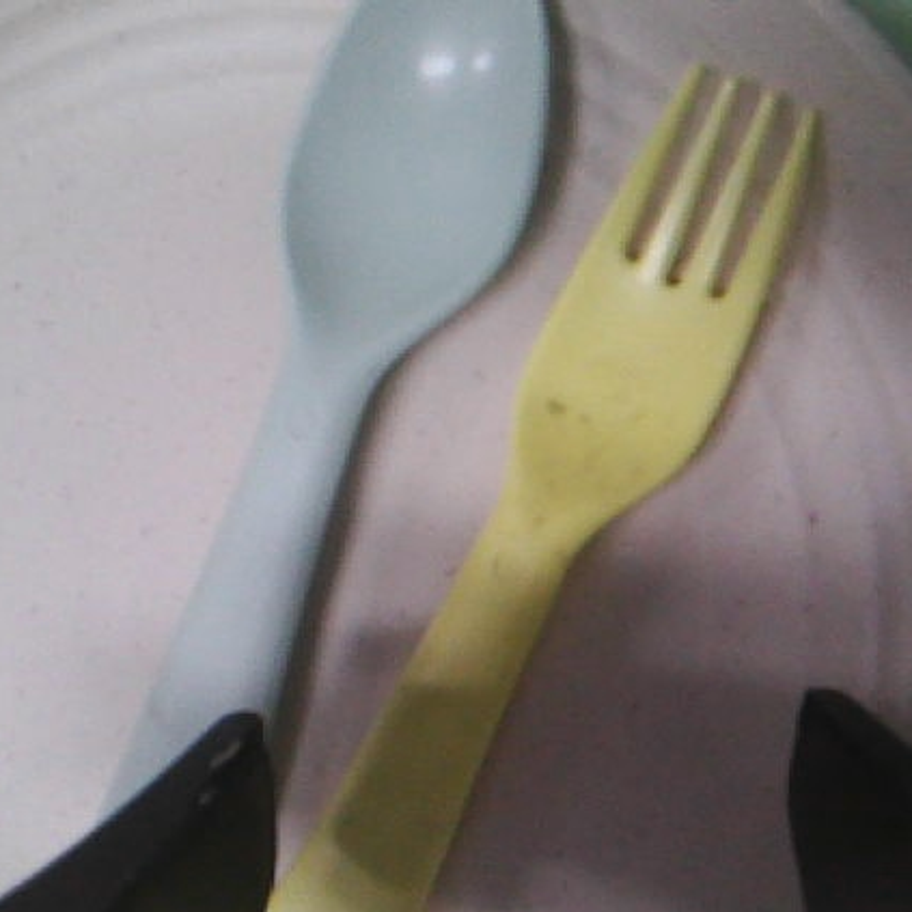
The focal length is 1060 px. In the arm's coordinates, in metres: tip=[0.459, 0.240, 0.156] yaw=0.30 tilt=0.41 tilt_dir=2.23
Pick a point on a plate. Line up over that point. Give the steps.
Plate: at (70, 318)
Going straight down, the gripper lands at: (579, 738)
Error right in the picture: about -0.068 m
Error up in the picture: about 0.058 m
Picture right, in the arm's axes = (cos(yaw), sin(yaw)) = (cos(0.30), sin(0.30)) = (0.955, 0.296)
Picture up, in the arm's axes = (-sin(yaw), cos(yaw)) = (-0.296, 0.955)
Move = error right * picture right + error up * picture up = -0.068 * (0.955, 0.296) + 0.058 * (-0.296, 0.955) = (-0.082, 0.035) m
Goal = tip + move = (0.459, 0.240) + (-0.082, 0.035) = (0.377, 0.275) m
Length of the move = sqrt((-0.082)^2 + 0.035^2) = 0.089 m
Lined up before the move (within 0.02 m)? 0.089 >= 0.02, so no
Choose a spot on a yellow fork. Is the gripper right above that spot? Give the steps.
Yellow fork: at (650, 324)
Going straight down, the gripper lands at: (579, 738)
Error right in the picture: about 0.012 m
Error up in the picture: about 0.053 m
Picture right, in the arm's axes = (cos(yaw), sin(yaw)) = (cos(0.30), sin(0.30)) = (0.955, 0.296)
Picture up, in the arm's axes = (-sin(yaw), cos(yaw)) = (-0.296, 0.955)
Move = error right * picture right + error up * picture up = 0.012 * (0.955, 0.296) + 0.053 * (-0.296, 0.955) = (-0.004, 0.054) m
Goal = tip + move = (0.459, 0.240) + (-0.004, 0.054) = (0.455, 0.294) m
Length of the move = sqrt((-0.004)^2 + 0.054^2) = 0.054 m
Lined up (within 0.02 m)? 0.054 >= 0.02, so no
